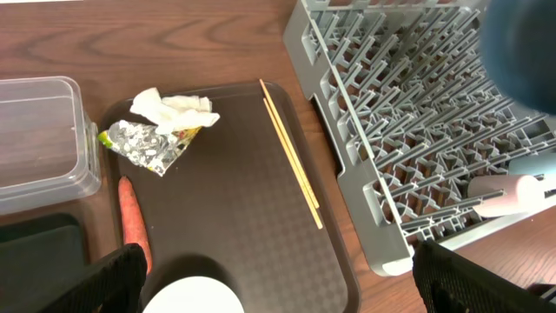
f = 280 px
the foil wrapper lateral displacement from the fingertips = left 18.4 cm
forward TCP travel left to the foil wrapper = 29.5 cm
